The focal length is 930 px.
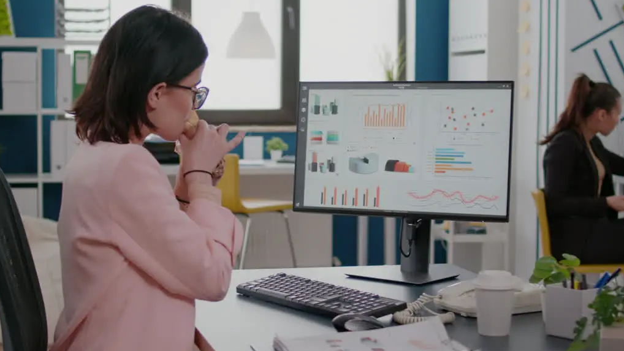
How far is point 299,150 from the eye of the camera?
82.5 inches

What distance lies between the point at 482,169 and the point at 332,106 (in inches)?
14.3

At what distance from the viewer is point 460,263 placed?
5057 millimetres

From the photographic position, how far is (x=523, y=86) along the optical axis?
16.2 ft

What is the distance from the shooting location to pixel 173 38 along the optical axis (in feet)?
4.90

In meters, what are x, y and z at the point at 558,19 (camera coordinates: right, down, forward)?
(1.22, -0.77, 4.56)

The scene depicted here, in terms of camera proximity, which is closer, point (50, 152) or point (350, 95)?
point (350, 95)

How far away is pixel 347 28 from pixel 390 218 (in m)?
1.20

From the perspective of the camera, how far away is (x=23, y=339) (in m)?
1.35

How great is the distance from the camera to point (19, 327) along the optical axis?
1341mm

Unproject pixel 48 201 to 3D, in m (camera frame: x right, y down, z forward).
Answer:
(-1.47, 0.14, 5.17)

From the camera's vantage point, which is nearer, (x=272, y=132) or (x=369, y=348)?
(x=369, y=348)

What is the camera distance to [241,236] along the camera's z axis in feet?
5.12

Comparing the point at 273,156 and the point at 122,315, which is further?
the point at 273,156

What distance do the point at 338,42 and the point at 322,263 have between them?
1.35 meters

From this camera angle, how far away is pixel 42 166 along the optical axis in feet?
15.4

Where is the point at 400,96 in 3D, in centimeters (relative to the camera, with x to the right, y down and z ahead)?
(19, -17, 201)

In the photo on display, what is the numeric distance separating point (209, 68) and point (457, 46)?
4.82 feet

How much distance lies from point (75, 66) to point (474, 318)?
3.33 meters

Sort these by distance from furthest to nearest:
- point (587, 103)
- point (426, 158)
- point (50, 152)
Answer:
point (50, 152), point (587, 103), point (426, 158)

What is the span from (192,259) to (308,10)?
435 cm

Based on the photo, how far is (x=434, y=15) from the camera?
556 centimetres

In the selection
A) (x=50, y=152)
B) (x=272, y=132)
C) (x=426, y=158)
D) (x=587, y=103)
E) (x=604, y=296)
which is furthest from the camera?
(x=272, y=132)
